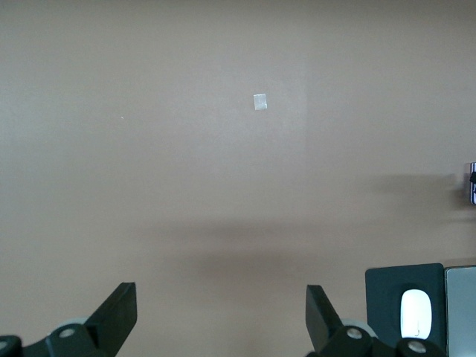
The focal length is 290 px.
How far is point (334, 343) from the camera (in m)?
0.099
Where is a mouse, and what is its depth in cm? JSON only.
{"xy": [415, 308], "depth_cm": 57.8}
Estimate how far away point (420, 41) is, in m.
0.548
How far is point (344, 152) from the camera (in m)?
0.571
